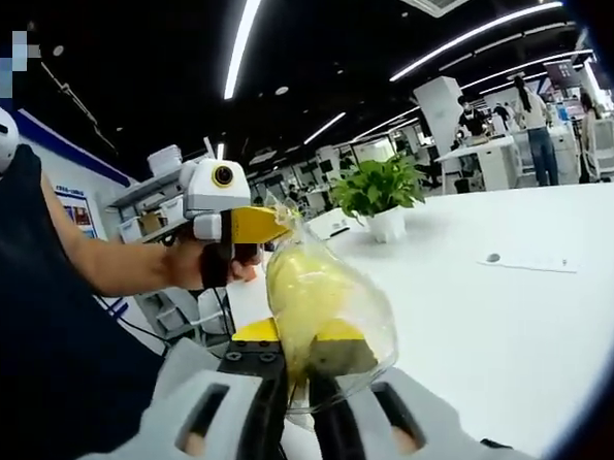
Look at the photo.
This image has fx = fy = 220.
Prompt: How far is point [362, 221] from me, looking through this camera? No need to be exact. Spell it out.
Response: four feet

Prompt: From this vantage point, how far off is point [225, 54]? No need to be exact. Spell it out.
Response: six feet

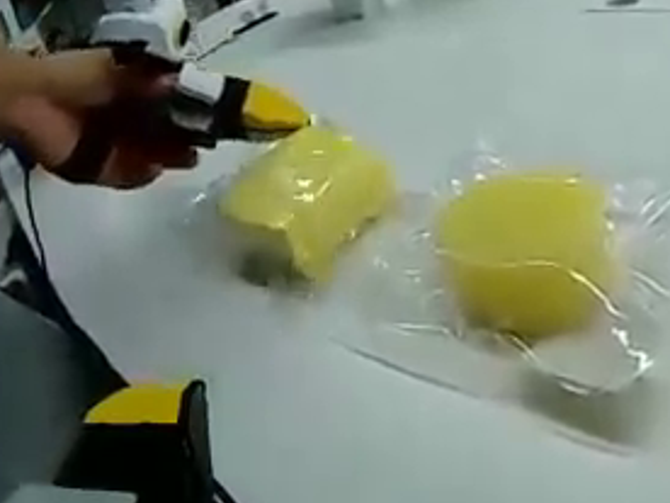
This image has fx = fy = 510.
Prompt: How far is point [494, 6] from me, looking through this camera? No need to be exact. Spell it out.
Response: two feet

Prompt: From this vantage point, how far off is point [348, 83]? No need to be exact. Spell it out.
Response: two feet

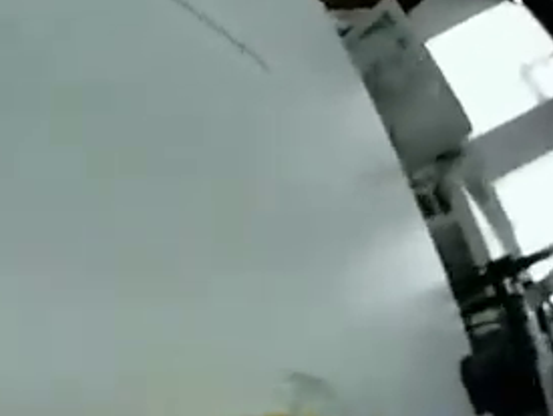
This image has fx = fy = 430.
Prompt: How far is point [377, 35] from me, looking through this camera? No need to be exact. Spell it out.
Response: three feet

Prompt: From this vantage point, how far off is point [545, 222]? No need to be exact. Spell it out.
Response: thirteen feet

